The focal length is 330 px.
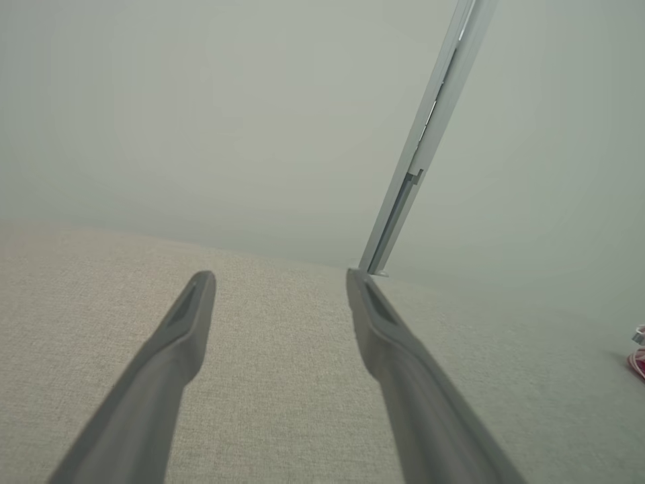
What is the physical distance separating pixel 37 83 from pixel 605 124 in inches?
45.92

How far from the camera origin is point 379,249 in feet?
2.760

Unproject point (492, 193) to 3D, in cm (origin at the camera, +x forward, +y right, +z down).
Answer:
(82.7, 39.8, -11.4)

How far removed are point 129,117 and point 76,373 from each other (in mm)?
534

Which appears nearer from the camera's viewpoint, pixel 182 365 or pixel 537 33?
pixel 182 365

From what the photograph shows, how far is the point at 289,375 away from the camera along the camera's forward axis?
0.263 m

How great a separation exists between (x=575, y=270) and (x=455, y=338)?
2.587 feet

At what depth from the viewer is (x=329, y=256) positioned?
80.6 centimetres

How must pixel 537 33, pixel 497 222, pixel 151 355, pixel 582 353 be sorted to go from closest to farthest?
pixel 151 355
pixel 582 353
pixel 537 33
pixel 497 222

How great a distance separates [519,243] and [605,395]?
57.5cm

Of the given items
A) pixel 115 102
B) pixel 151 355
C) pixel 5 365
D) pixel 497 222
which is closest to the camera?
pixel 151 355

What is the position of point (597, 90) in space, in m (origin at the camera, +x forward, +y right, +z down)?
(0.765, 0.590, -0.326)

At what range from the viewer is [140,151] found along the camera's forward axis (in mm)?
617

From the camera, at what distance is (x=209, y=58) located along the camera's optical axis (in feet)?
1.913

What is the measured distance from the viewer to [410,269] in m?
0.881

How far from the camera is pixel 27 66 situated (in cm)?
51.2

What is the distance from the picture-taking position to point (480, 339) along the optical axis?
0.412m

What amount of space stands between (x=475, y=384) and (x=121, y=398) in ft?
1.119

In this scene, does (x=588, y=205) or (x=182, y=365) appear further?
(x=588, y=205)

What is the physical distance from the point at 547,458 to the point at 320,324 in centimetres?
21.4

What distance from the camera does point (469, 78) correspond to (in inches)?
27.98

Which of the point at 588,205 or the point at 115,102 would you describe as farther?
the point at 588,205

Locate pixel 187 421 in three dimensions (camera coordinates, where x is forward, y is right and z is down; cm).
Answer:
(20.2, -8.7, 11.7)
